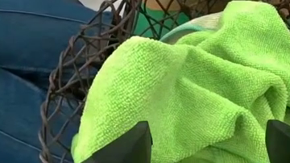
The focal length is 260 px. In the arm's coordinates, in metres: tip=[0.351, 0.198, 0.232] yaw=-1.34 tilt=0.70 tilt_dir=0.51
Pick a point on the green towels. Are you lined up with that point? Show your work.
Green towels: pixel (200, 100)
Going straight down, the gripper lands at: (224, 153)
Offset right in the picture ~ -0.014 m
Offset up in the picture ~ 0.036 m
Picture right, in the arm's axes = (cos(yaw), sin(yaw)) = (cos(-1.34), sin(-1.34)) = (0.229, -0.973)
Picture up, in the arm's axes = (-sin(yaw), cos(yaw)) = (0.973, 0.229)
Move = offset right * picture right + offset up * picture up = -0.014 * (0.229, -0.973) + 0.036 * (0.973, 0.229) = (0.032, 0.022) m
Target = tip + move = (0.351, 0.198) + (0.032, 0.022) = (0.383, 0.220) m
Length of the move = sqrt(0.032**2 + 0.022**2) = 0.039 m
Lined up (within 0.02 m)? 0.039 >= 0.02, so no
